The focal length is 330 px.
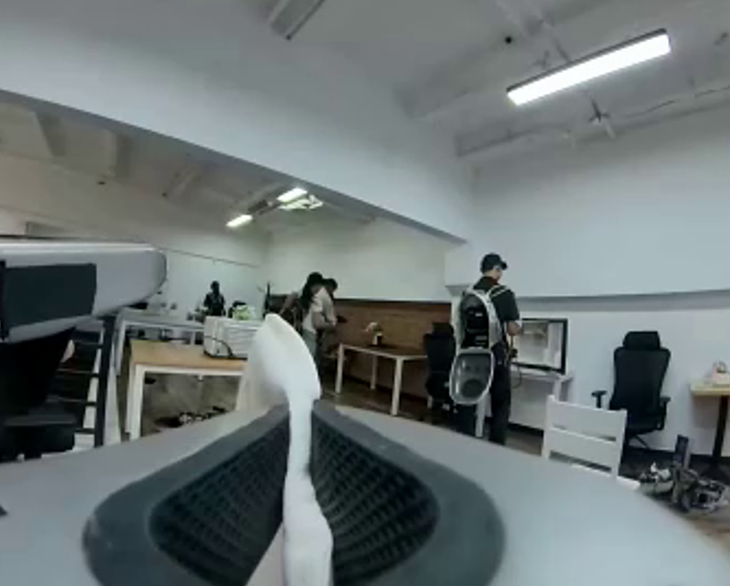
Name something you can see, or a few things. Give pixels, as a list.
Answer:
- cushion (292,521)

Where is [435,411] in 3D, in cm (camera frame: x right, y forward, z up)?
(83.1, 388.5, -138.6)

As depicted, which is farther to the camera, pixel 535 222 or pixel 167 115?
pixel 535 222

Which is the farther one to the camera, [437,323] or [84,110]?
[437,323]

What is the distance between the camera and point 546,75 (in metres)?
1.82

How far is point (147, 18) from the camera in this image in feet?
4.62

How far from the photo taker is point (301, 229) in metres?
5.58

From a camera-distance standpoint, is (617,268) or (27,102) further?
(617,268)

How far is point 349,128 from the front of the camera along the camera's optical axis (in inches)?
99.55

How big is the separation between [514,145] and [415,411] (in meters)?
3.14

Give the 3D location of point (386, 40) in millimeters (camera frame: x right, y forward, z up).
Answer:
(247, 2249, 2032)

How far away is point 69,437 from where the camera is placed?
101.6cm

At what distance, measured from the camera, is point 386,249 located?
4.79 m

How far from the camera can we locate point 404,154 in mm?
2961

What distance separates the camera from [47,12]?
98.4cm

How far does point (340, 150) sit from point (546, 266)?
7.599ft

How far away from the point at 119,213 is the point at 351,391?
188.68 inches

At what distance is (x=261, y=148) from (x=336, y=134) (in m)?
0.69
